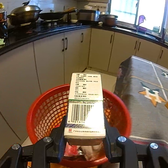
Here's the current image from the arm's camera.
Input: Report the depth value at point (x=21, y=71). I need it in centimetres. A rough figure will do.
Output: approximately 59 cm
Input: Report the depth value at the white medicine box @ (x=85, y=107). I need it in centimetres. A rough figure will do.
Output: approximately 10 cm
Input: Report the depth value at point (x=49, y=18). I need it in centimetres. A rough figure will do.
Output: approximately 100 cm
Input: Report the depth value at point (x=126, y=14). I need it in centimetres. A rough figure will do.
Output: approximately 170 cm
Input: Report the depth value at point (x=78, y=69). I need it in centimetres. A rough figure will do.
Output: approximately 153 cm
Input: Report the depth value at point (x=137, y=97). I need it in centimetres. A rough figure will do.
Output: approximately 26 cm
